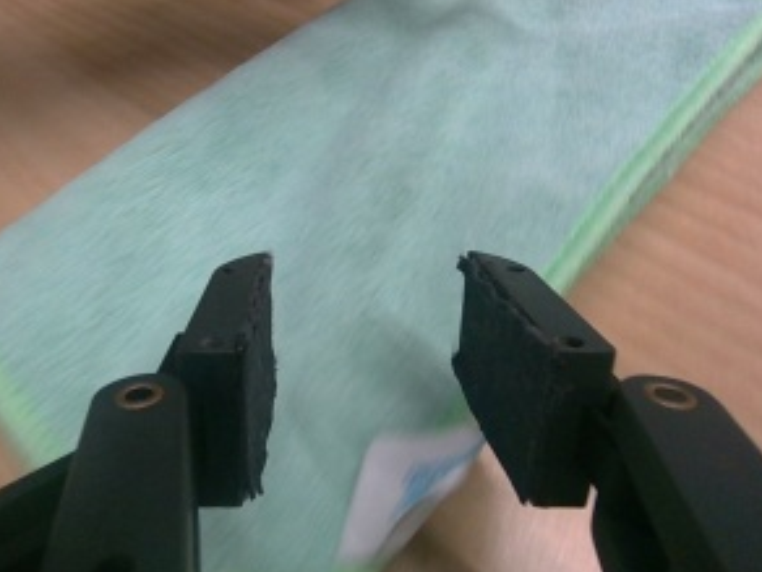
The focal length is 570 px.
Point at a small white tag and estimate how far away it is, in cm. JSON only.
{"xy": [416, 466], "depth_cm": 11.7}
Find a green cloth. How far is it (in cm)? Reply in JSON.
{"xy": [481, 111], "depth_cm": 17.6}
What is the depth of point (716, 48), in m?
0.182
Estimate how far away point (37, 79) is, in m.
0.211
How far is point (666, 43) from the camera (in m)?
0.186
